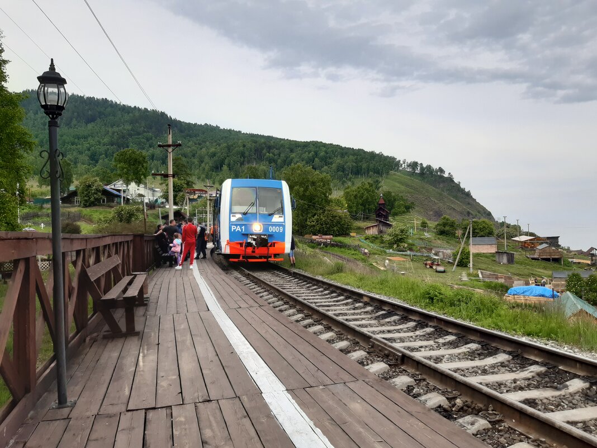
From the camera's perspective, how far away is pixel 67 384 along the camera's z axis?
3.79 meters

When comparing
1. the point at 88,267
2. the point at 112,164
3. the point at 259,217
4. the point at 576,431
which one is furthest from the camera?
the point at 112,164

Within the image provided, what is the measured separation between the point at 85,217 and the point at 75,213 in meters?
2.60

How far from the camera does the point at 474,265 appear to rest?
61375mm

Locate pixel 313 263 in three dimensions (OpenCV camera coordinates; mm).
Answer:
(549, 1418, 15117)

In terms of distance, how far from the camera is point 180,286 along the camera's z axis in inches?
399

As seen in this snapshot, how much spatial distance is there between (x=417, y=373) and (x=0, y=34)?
3291 centimetres

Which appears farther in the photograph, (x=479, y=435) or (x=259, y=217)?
(x=259, y=217)

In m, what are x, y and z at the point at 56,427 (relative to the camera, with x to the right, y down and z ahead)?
(-1.68, 1.41, 2.95)

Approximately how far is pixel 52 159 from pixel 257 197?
10.4 m

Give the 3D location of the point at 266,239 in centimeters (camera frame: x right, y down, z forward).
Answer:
(-101, 48, 1354)

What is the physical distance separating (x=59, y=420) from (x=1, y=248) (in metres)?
1.38

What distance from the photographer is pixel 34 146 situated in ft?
92.5

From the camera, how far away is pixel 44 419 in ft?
10.1

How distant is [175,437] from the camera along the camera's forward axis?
109 inches

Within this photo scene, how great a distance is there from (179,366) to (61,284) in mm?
1455

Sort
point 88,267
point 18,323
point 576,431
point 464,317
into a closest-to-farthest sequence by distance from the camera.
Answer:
point 576,431, point 18,323, point 88,267, point 464,317

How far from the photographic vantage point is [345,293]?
891cm

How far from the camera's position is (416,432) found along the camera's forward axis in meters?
2.81

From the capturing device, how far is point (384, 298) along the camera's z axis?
25.2 ft

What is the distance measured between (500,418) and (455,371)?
116cm

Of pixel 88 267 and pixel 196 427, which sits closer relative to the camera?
pixel 196 427

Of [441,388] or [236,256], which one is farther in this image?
[236,256]
